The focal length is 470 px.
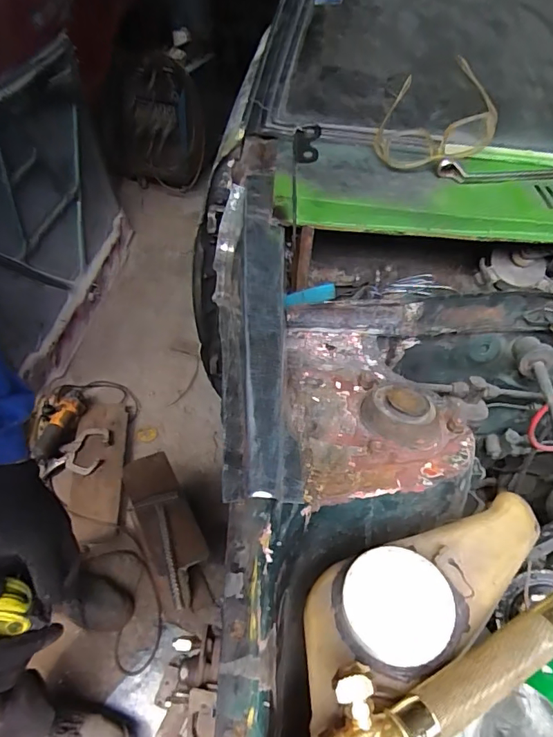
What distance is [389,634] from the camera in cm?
29.7

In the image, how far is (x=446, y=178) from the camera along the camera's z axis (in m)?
0.67

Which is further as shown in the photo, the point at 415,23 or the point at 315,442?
the point at 415,23

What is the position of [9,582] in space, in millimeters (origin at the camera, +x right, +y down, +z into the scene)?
(-258, 206, 454)

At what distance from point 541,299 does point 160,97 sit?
7.707 feet

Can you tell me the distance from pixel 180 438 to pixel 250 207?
3.644 feet

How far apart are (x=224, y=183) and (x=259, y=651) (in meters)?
0.71

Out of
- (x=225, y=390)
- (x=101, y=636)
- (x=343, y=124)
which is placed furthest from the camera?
(x=101, y=636)

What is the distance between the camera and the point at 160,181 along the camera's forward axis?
2.67 m

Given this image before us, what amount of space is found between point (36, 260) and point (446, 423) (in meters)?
1.65

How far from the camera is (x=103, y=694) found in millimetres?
1116

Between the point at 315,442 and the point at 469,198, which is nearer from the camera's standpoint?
the point at 315,442

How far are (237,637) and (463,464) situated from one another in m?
0.24

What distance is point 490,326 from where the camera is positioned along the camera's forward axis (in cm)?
60.2

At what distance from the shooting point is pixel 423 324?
0.58 m

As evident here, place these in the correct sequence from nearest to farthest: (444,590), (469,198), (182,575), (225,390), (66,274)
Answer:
(444,590)
(225,390)
(469,198)
(182,575)
(66,274)

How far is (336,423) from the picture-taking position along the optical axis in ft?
1.43

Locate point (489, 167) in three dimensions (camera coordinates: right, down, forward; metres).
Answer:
(0.304, -0.286, 0.670)

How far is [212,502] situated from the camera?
1.44 meters

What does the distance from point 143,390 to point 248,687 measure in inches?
61.88

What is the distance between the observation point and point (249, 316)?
0.49 m

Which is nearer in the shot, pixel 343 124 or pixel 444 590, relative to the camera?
pixel 444 590

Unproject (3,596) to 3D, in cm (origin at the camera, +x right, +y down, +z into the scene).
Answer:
(-25.1, 21.0, 43.2)
